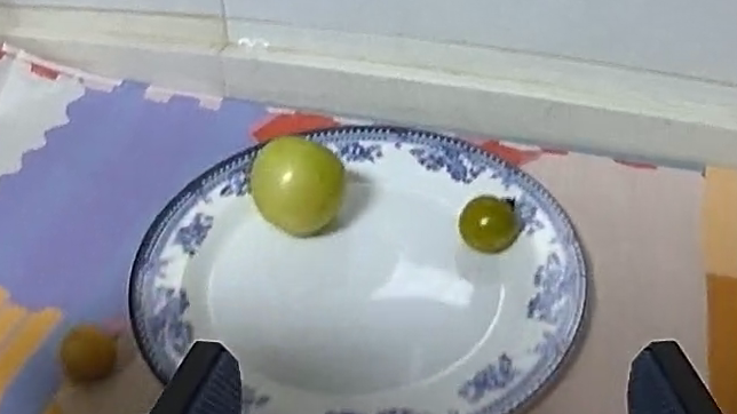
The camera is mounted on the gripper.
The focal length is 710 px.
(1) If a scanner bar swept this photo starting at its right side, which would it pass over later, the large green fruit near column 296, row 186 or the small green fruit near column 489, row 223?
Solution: the large green fruit
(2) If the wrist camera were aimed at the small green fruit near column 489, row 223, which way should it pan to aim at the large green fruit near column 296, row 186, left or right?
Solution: left
